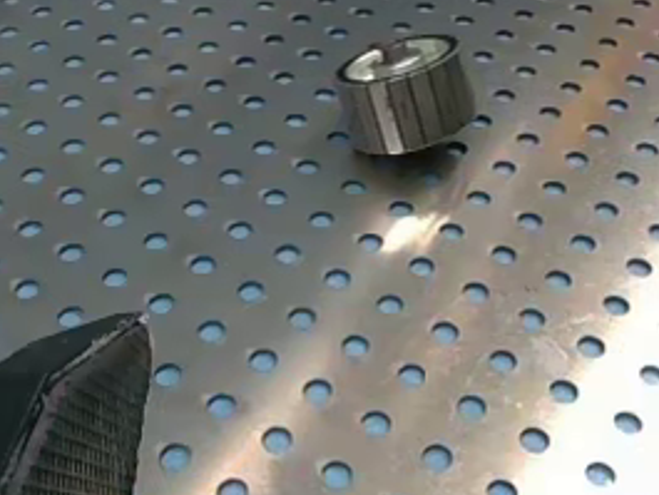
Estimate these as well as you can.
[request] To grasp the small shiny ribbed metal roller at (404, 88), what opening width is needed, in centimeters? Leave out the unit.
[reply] 3
